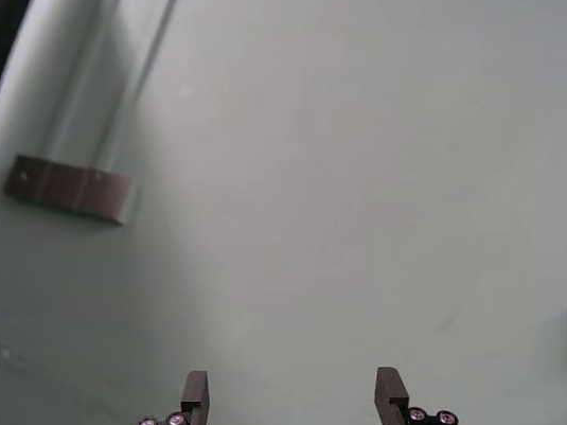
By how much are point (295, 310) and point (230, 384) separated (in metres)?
0.164

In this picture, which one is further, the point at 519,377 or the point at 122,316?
the point at 122,316

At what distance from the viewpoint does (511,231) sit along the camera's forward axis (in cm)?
68.6

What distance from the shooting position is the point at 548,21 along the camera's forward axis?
2.501 feet

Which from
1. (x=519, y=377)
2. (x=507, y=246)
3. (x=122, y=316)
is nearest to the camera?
(x=519, y=377)

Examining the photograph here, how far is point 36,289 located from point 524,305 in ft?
2.811

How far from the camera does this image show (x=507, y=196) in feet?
2.298

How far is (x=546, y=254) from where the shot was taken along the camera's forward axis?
2.198 feet

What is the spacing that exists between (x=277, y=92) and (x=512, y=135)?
0.418m

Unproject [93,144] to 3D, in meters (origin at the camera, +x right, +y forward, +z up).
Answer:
(-0.388, 0.837, 0.138)

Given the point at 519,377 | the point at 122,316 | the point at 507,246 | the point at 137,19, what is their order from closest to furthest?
the point at 519,377 → the point at 507,246 → the point at 122,316 → the point at 137,19

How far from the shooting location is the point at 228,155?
789 millimetres

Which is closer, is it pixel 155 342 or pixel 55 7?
pixel 155 342

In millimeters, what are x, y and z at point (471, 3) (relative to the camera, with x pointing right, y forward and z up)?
(343, 791, 382)

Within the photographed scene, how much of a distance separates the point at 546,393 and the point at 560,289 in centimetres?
15.7

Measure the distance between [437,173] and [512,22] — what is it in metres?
0.311

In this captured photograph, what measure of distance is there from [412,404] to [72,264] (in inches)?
25.59

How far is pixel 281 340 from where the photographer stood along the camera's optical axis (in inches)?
27.18

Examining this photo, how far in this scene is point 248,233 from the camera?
74.5 cm

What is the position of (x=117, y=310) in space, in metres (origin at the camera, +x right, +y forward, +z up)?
(-0.304, 0.741, -0.179)

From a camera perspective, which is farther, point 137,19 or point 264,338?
point 137,19

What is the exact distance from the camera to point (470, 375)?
0.641 metres

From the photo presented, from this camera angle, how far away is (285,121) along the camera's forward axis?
78.9 cm
